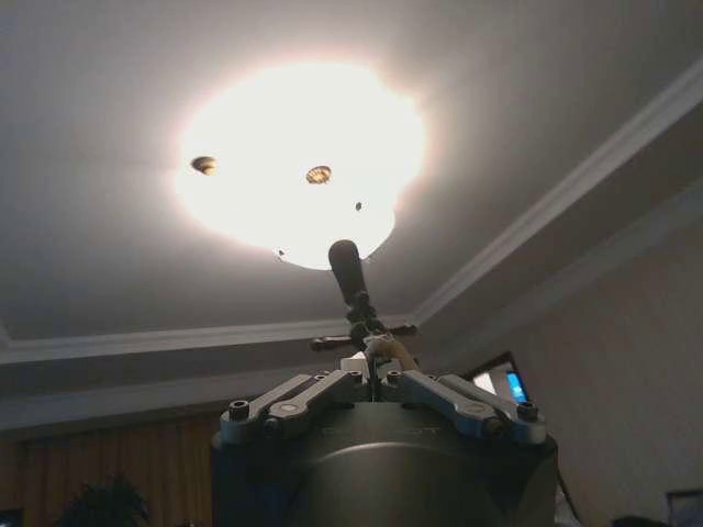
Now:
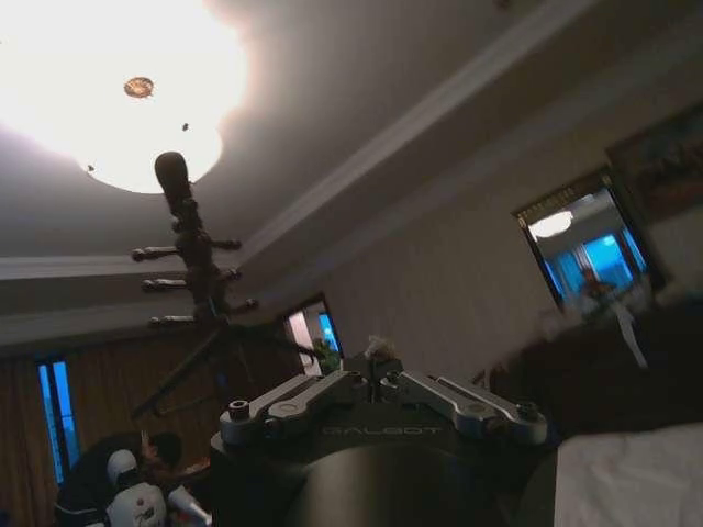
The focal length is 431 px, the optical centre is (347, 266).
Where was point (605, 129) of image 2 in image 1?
out of view
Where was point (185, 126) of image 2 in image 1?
[358, 206]
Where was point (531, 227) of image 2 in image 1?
out of view
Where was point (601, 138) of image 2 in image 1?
out of view
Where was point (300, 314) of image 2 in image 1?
[486, 375]
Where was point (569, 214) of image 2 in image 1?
out of view
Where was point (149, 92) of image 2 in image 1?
[327, 178]
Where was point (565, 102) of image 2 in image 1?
out of view
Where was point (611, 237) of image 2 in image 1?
out of view
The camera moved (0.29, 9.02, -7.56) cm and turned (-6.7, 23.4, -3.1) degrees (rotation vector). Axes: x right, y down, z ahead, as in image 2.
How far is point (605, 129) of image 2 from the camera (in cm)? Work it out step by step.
In image 1: out of view, so can't triangulate
Depth ≈ 308.3 cm
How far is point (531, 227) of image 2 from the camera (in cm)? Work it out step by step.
In image 1: out of view, so can't triangulate
Depth ≈ 341.3 cm
